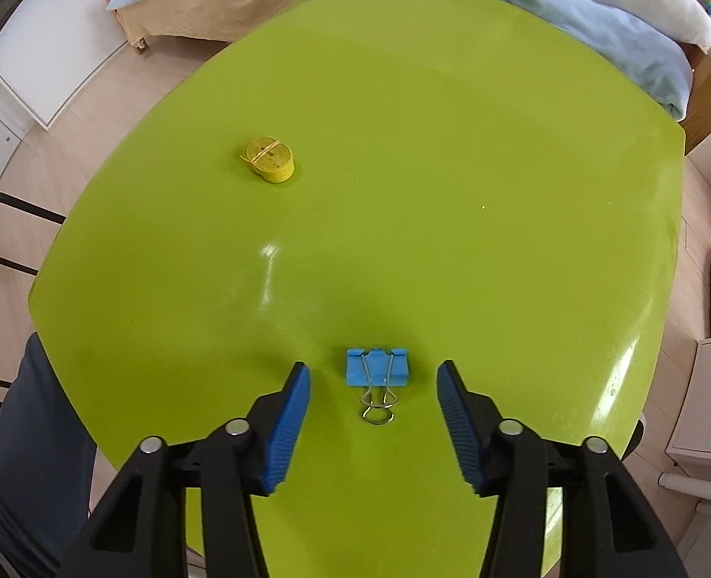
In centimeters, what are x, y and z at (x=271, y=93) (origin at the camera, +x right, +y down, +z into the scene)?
(-6.0, -13.5, 17.5)

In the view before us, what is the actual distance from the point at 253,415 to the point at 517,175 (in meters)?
0.18

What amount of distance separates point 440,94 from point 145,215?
207 millimetres

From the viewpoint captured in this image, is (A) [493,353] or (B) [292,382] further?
(A) [493,353]

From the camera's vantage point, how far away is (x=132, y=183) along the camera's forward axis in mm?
165

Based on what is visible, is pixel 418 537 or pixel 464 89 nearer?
pixel 418 537

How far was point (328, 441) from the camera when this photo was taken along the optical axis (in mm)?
123

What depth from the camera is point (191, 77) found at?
7.55 inches

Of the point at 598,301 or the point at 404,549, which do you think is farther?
the point at 598,301

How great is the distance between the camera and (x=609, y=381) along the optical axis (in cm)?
12.2

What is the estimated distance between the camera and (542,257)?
140mm

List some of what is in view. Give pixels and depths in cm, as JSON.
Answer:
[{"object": "yellow tape roll", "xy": [268, 158], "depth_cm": 14.5}, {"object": "green table", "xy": [471, 196], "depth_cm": 14.9}, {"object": "blue binder clip", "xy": [377, 373], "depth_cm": 12.2}]

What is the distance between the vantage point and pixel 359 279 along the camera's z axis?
140mm

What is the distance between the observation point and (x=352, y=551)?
0.354ft

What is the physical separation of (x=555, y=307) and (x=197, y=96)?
28.5 cm

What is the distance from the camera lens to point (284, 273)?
14.2cm

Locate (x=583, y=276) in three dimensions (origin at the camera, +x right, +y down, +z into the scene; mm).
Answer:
(128, -8, 136)

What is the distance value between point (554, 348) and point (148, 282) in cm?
22.1
